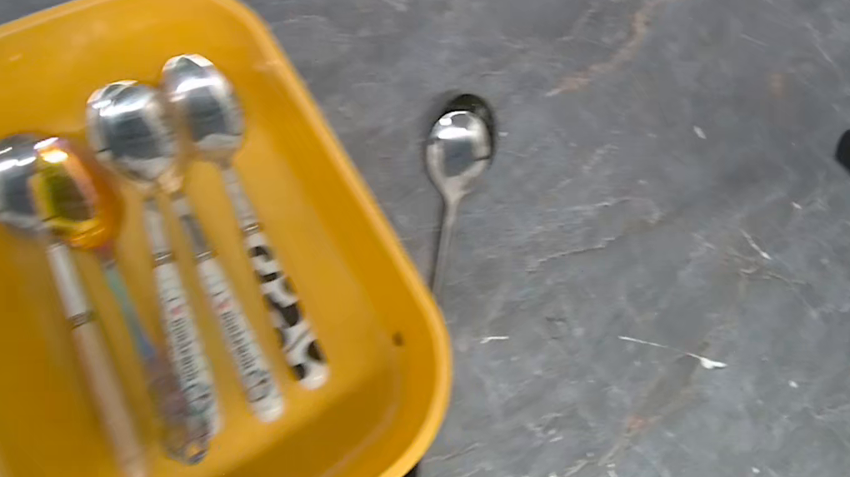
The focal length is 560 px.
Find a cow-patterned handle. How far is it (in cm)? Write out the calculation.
Location: (302, 352)
Opposite edges: (223, 178), (318, 387)
Apparent size = √((318 - 223)² + (387 - 178)²) = 230 px
True size ≈ 11.9 cm
Distance = focal length × true size / apparent size = 560 × 11.9 / 230 = 29.0 cm
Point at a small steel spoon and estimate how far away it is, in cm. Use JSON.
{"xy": [463, 130], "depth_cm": 34.7}
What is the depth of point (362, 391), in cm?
28.8
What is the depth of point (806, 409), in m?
0.342
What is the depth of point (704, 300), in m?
0.352
